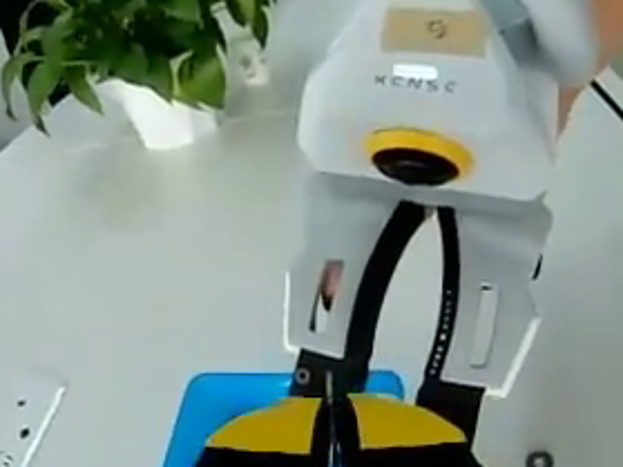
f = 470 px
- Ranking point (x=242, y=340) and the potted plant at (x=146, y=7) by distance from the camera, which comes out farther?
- The potted plant at (x=146, y=7)
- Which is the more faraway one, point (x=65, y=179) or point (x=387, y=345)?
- Point (x=65, y=179)
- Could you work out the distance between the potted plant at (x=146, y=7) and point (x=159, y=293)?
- 30.5 centimeters
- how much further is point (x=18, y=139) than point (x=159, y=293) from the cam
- 52.2 centimeters
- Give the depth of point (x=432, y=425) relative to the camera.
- 9.4 centimeters
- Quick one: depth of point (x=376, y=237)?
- 16.3 centimeters
